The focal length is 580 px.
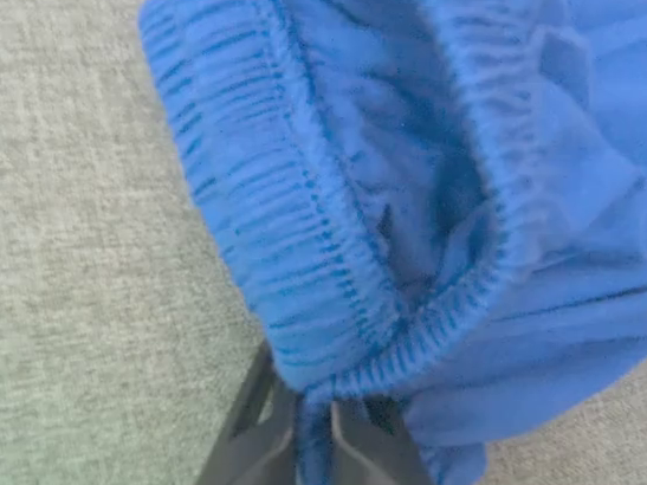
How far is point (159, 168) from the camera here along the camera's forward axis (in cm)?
10.6

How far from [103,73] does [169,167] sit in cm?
2.2

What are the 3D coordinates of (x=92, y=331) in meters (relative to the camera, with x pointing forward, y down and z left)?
(0.095, 0.015, 0.037)

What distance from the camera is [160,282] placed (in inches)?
3.93

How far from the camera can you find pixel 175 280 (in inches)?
3.96

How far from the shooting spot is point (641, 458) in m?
0.124

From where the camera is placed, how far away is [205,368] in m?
0.097

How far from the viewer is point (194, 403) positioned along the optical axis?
9.5cm

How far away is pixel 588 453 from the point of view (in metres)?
0.122

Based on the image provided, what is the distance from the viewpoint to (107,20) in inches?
4.50

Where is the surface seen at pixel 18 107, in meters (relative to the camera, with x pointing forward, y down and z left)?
(0.103, -0.024, 0.053)

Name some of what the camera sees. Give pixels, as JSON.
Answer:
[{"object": "waistband", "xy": [280, 207]}]

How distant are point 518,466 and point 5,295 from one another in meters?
0.101

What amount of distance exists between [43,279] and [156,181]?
25 millimetres

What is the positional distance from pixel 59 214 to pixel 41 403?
31 millimetres
